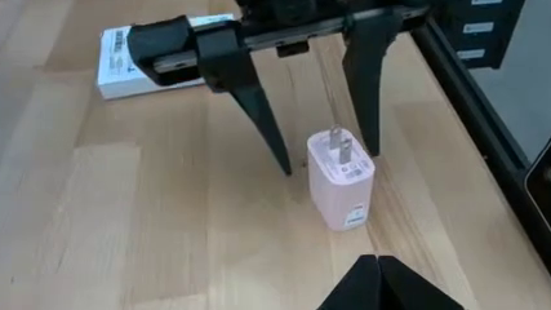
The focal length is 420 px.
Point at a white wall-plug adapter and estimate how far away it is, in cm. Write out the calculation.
Pixel: (340, 163)
Endpoints: (339, 127), (345, 228)
Apparent size = √((345 − 339)² + (228 − 127)²) = 101 px
True size ≈ 5.9 cm
Depth = focal length × true size / apparent size = 420 × 5.9 / 101 = 24.5 cm
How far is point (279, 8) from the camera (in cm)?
23.1
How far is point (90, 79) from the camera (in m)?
0.347
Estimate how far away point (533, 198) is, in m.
0.246
